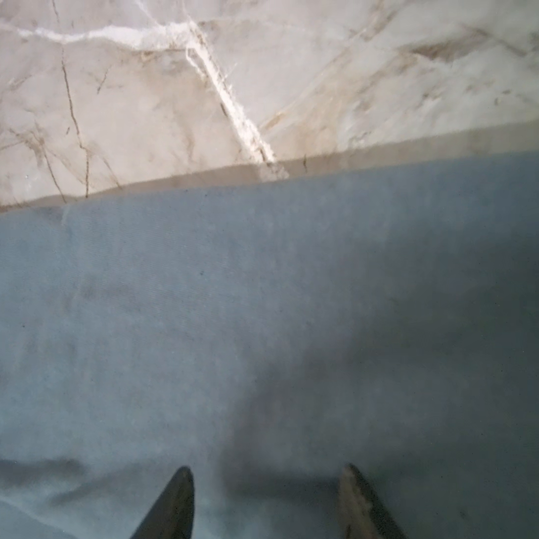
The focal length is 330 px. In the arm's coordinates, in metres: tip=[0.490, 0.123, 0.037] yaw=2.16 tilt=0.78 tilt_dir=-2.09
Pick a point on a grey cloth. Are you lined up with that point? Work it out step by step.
Grey cloth: pixel (476, 326)
Where the gripper would land if it went straight down: (281, 470)
Gap right in the picture ≈ 0.058 m
Gap up in the picture ≈ 0.040 m
Picture right, in the arm's axes = (cos(yaw), sin(yaw)) = (cos(2.16), sin(2.16)) = (-0.556, 0.831)
Picture up, in the arm's axes = (-sin(yaw), cos(yaw)) = (-0.831, -0.556)
Move = gap right * picture right + gap up * picture up = 0.058 * (-0.556, 0.831) + 0.040 * (-0.831, -0.556) = (-0.065, 0.026) m
New position = tip + move = (0.490, 0.123) + (-0.065, 0.026) = (0.425, 0.149) m
Length of the move = sqrt((-0.065)^2 + 0.026^2) = 0.070 m
Lined up (within 0.02 m)? 0.070 >= 0.02, so no
